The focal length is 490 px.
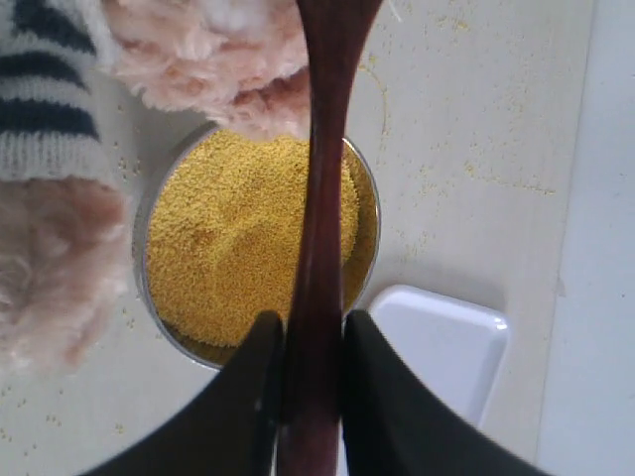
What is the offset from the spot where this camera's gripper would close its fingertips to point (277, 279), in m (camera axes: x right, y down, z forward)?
(-0.022, 0.005, 0.168)

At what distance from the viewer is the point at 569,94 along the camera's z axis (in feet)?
1.60

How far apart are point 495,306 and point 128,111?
1.270ft

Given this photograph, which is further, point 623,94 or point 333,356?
point 623,94

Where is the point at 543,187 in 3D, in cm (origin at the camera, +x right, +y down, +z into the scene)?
(22.9, -2.9, 49.5)

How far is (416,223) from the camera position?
403mm

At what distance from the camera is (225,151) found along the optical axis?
9.66 inches

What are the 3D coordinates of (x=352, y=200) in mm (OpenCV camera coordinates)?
(23, -10, 295)

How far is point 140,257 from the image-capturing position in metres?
0.22

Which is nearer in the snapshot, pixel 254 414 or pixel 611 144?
pixel 254 414

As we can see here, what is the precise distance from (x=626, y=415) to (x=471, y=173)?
0.30m

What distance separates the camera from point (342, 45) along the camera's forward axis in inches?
4.22

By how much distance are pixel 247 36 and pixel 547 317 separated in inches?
20.30

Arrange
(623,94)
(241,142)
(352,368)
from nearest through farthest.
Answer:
(352,368) < (241,142) < (623,94)

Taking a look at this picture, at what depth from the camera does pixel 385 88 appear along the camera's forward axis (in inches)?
14.02

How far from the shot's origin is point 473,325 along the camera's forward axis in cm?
47.3

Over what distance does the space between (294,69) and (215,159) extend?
96 millimetres

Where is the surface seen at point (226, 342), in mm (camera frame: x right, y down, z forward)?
(-50, 70, 274)

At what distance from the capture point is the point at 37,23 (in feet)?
0.41

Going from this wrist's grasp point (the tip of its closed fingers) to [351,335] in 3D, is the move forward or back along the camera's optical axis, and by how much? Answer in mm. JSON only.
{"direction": "back", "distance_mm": 18}

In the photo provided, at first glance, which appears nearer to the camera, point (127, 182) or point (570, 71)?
point (127, 182)

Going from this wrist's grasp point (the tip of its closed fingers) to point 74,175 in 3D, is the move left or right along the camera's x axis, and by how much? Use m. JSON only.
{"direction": "left", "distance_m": 0.063}

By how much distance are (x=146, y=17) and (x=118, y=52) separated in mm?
15

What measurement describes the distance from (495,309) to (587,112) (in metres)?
0.22

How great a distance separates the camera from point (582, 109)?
50.1 cm

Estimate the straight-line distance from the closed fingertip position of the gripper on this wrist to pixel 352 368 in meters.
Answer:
0.03

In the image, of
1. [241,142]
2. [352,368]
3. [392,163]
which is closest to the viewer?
[352,368]
